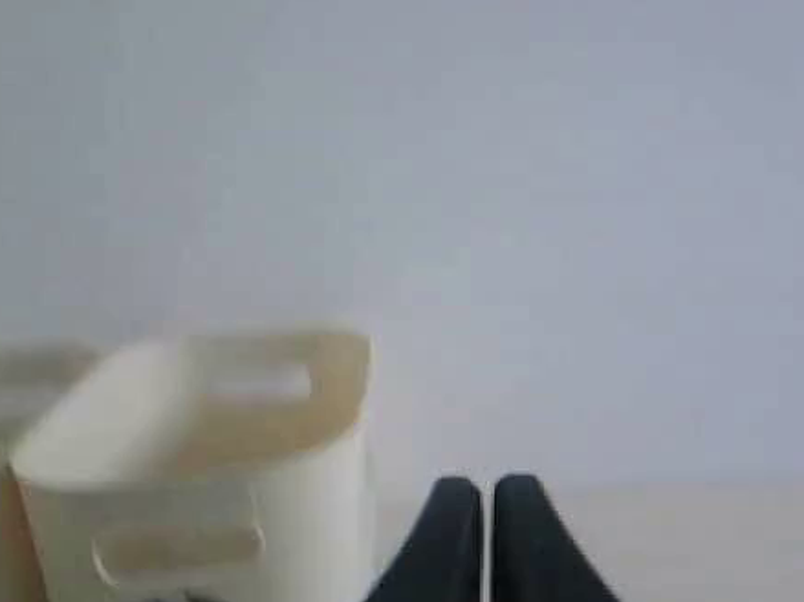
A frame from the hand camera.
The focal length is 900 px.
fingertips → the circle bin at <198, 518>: 36 centimetres
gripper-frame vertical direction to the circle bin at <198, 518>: down
